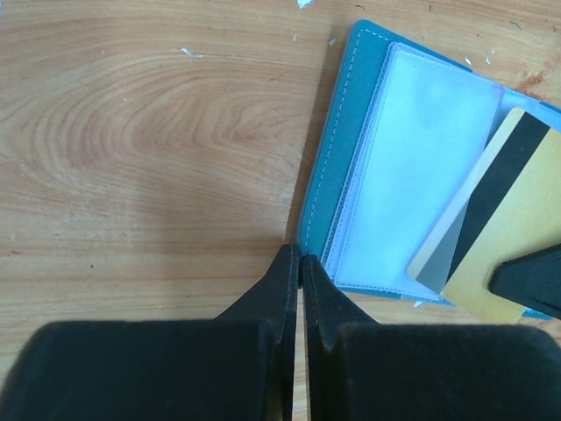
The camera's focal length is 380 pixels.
From the camera's point of view, which is nearer: point (208, 324) or point (509, 162)? Tell me briefly.

That's point (208, 324).

From the camera's point of view, which is nearer: point (7, 308) or point (410, 253)? Tell me briefly.

That's point (7, 308).

How far off is point (509, 162) from point (410, 253), in mm? Tell me briefly.

Close to 56 mm.

How far from the camera would you say point (15, 127) is, in mm? Tell me briefly.

That's 124 mm.

What distance is point (186, 168) from the camera at, in mm? Tell me briefly.

That's 139 mm.

Are the camera and point (359, 81) more than 70 mm apart? Write 1 for yes and 0 for no.

1

